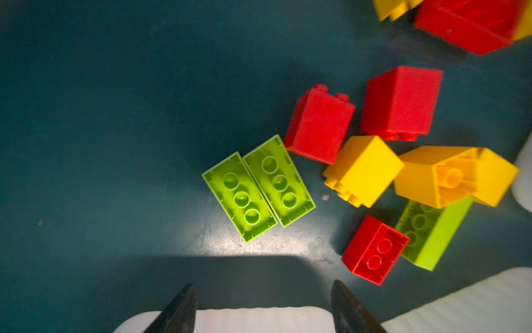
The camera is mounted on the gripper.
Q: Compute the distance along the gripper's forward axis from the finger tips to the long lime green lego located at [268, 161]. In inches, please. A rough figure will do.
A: Counting only the direction the gripper points, the long lime green lego located at [268, 161] is ahead of the jaw tips by 3 in.
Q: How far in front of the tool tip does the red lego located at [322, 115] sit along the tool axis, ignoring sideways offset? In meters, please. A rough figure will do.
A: In the pointing direction, the distance still to close between the jaws and the red lego located at [322, 115] is 0.07 m.
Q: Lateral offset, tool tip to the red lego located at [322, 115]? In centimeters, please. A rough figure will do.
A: I need to move sideways to line up with the red lego located at [322, 115], and the move is 4 cm right.
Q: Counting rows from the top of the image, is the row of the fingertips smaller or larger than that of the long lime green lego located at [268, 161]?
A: The row number is larger for the fingertips.
